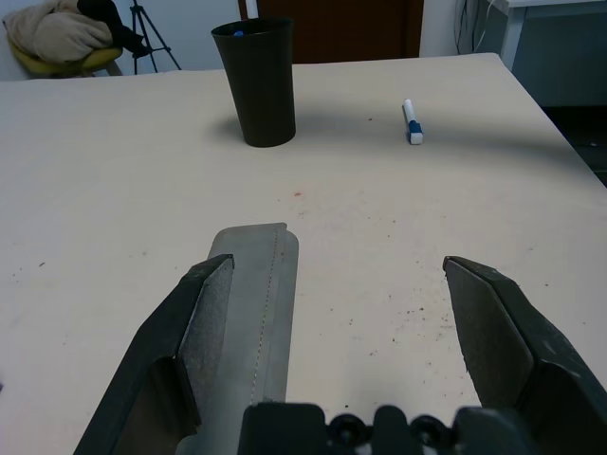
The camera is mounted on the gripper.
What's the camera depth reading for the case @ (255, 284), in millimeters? 208 mm
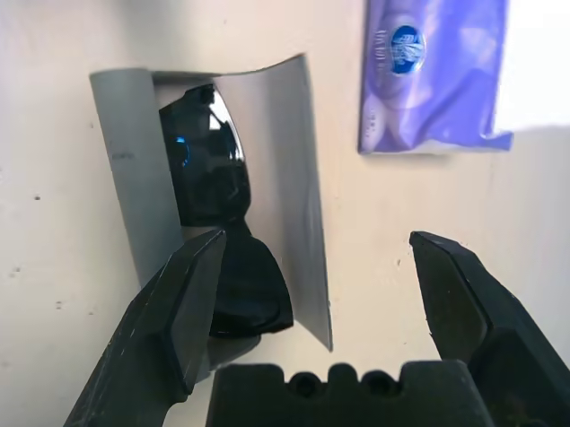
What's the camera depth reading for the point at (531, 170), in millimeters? 411 mm
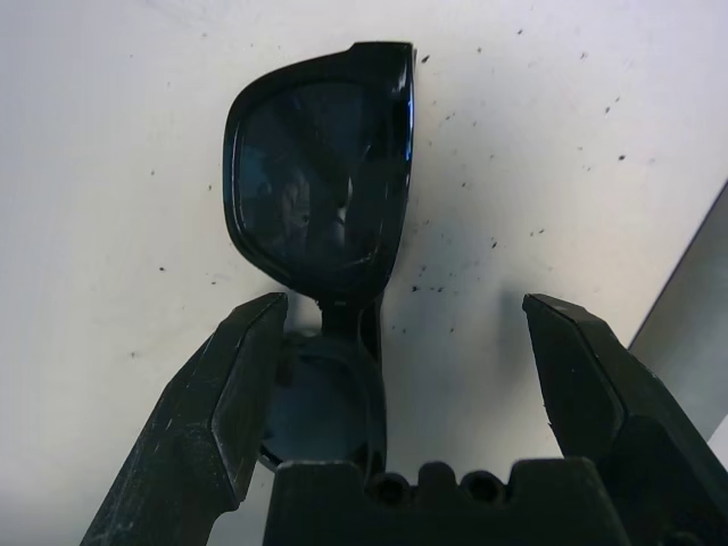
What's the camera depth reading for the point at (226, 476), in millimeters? 79 mm
